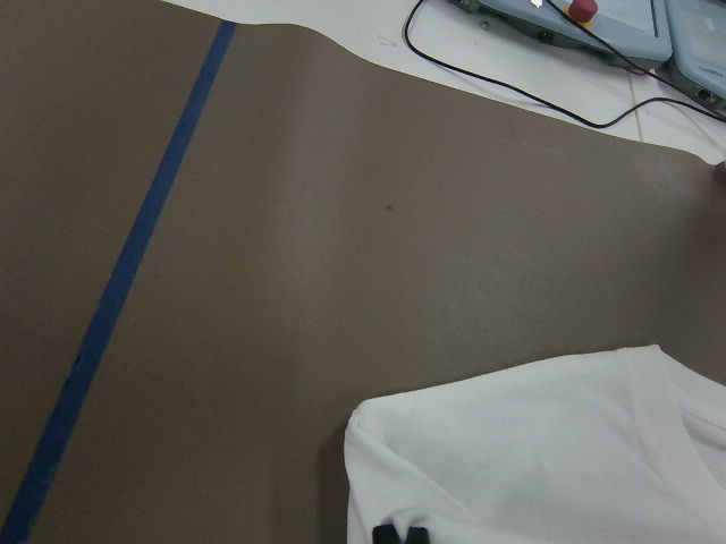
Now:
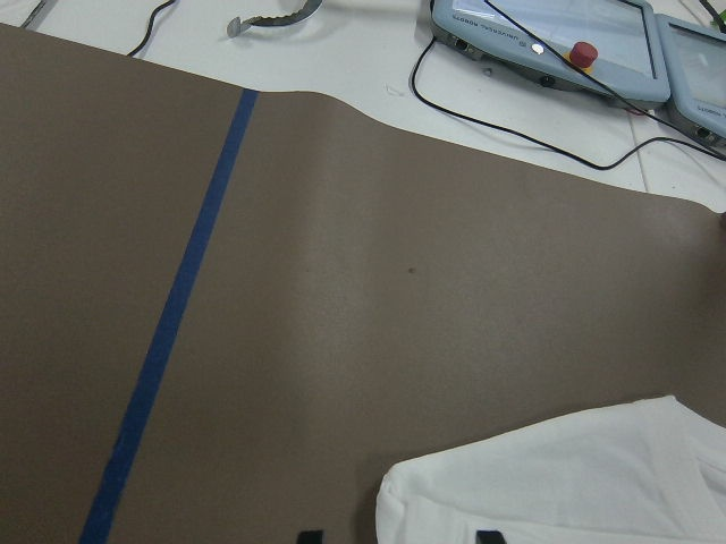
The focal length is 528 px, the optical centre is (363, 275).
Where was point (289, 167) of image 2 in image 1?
[267, 100]
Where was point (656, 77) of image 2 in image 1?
[658, 35]
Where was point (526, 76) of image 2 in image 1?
[524, 31]
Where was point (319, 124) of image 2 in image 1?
[300, 58]
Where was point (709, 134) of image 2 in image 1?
[710, 95]
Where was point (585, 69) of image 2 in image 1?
[585, 24]
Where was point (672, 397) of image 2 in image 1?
[655, 346]
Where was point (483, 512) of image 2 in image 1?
[456, 452]
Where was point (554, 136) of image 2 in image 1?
[550, 92]
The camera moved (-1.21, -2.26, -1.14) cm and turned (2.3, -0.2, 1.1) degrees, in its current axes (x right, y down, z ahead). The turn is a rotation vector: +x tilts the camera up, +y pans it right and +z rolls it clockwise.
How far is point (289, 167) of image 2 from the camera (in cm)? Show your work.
In image 1: (267, 100)
Lens distortion: small
Without the rotation = (267, 100) rotated by (-2.3, 0.2, -1.1) degrees = (267, 125)
Shift in y = 125 - 167 = -42 px
Pixels from centre = 125 - 275 = -150 px
Depth = (focal length × move down - pixels from centre × move ahead) / shift = (528 × (-2.26) - (-150) × (-1.14)) / (-42) = (-1193.28 - 171) / (-42) = -1364.28 / (-42) = 32.5 cm
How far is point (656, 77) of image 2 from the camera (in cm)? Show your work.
In image 1: (658, 35)
Lens distortion: small
Without the rotation = (658, 35) rotated by (-2.3, 0.2, -1.1) degrees = (651, 54)
Shift in y = 54 - 77 = -23 px
Pixels from centre = 54 - 275 = -221 px
Depth = (focal length × move down - pixels from centre × move ahead) / shift = (528 × (-2.26) - (-221) × (-1.14)) / (-23) = (-1193.28 - 251.94) / (-23) = -1445.22 / (-23) = 62.8 cm
